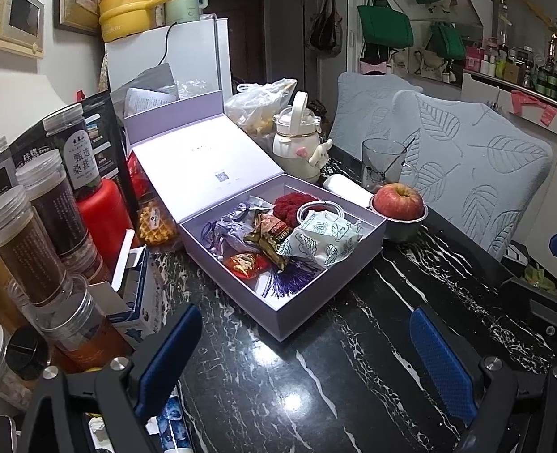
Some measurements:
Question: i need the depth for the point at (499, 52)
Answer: ~104.2 centimetres

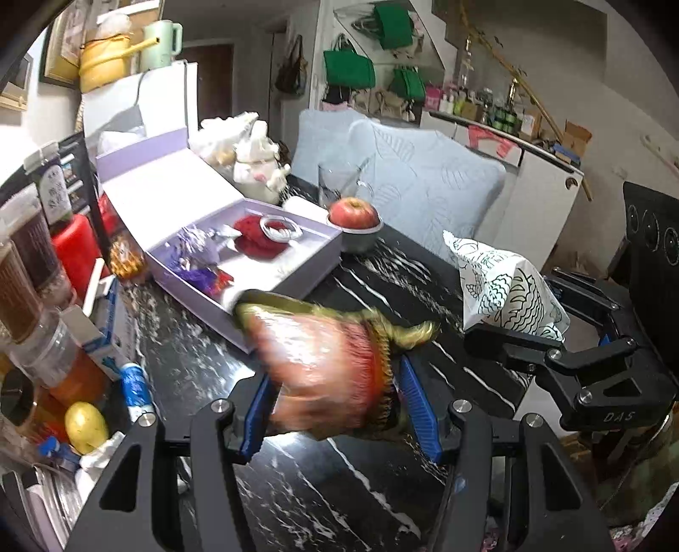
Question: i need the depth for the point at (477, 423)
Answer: ~6.4 centimetres

